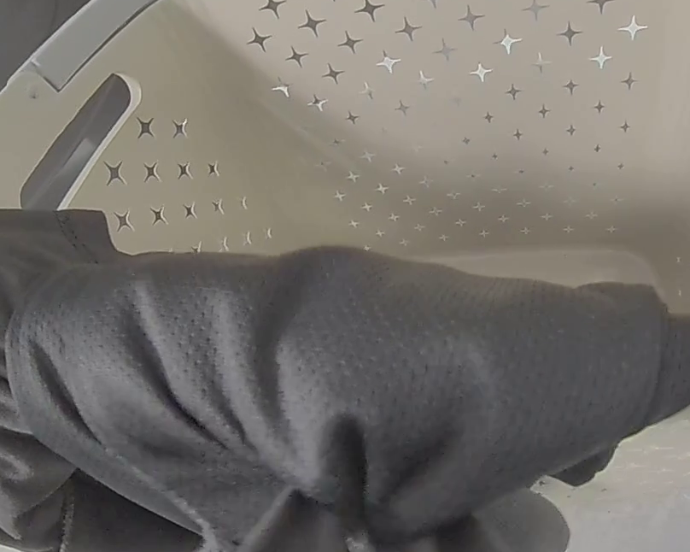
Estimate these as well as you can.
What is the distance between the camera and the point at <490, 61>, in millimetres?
Approximately 257 millimetres.
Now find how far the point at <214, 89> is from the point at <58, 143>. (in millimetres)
Approximately 121 millimetres.
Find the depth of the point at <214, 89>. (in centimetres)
Approximately 29.0 centimetres.
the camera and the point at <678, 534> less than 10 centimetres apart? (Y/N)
N.
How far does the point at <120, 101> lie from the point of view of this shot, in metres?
Approximately 0.242 metres.
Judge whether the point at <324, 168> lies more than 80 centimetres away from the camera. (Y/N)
N.
